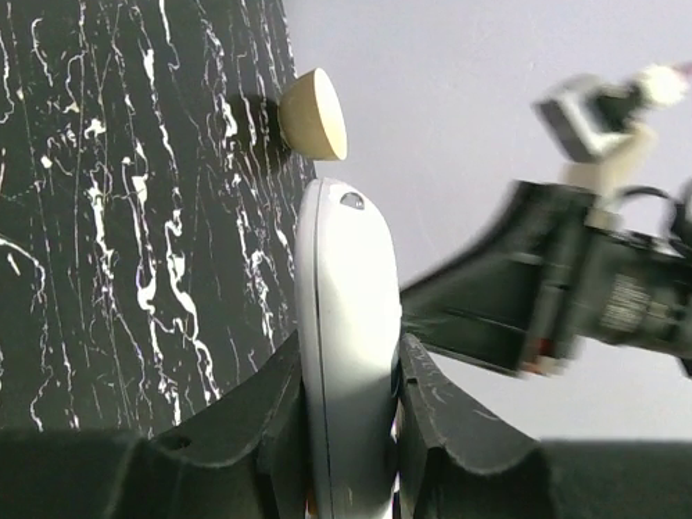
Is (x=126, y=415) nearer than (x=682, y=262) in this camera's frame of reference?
No

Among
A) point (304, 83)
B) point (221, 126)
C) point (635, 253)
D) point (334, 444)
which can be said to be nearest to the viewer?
point (334, 444)

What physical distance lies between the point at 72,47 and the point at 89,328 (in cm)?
17.4

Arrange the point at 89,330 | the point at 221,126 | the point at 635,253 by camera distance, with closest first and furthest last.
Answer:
1. the point at 635,253
2. the point at 89,330
3. the point at 221,126

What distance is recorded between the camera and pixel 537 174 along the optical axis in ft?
2.534

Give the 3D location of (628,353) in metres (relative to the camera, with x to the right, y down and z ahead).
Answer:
(0.391, 0.129, 0.729)

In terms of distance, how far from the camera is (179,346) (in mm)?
378

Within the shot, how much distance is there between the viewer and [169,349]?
1.204 feet

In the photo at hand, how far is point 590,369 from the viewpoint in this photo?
2.434ft

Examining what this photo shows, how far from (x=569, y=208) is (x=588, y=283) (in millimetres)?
38

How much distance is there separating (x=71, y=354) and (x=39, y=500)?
28.5 centimetres

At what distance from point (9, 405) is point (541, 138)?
724 millimetres

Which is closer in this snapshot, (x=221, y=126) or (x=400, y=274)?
(x=221, y=126)

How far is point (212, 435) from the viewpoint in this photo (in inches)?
3.04

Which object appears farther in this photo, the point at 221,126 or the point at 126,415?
the point at 221,126

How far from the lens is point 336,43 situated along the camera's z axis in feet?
2.808

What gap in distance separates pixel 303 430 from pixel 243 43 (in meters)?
0.599

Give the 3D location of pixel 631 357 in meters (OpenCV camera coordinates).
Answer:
(0.394, 0.135, 0.728)

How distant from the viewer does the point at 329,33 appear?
860 mm

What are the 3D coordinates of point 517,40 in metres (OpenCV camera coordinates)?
(0.250, -0.318, 0.785)

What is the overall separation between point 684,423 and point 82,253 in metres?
0.760

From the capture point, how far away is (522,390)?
0.765 metres

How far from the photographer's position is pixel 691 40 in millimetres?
723
